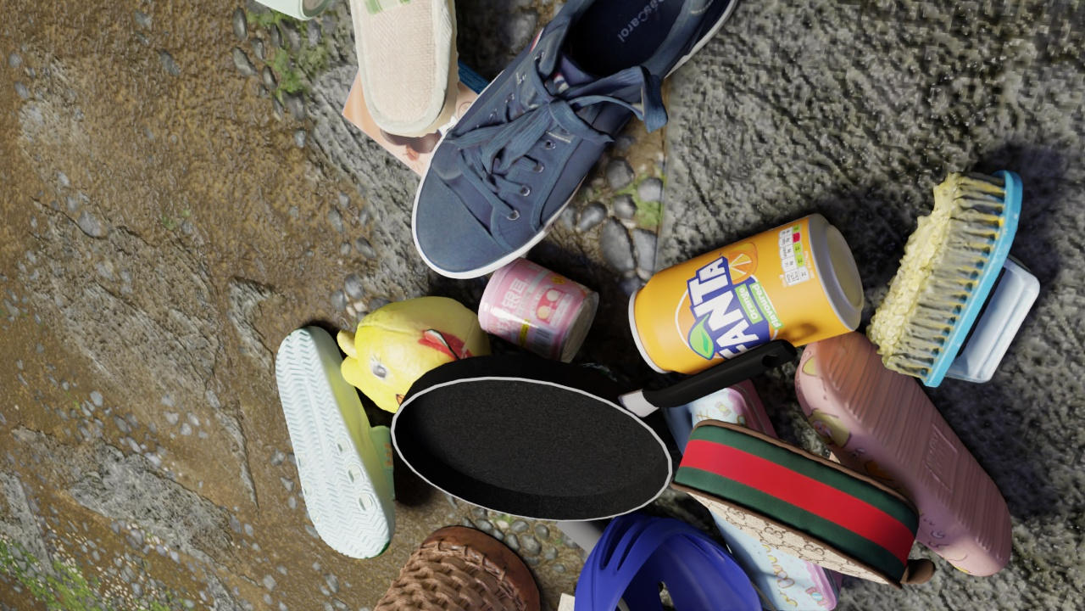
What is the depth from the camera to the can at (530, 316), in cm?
61.9
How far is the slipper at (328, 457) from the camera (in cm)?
79.4
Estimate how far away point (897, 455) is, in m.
0.49
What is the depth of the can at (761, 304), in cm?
53.2
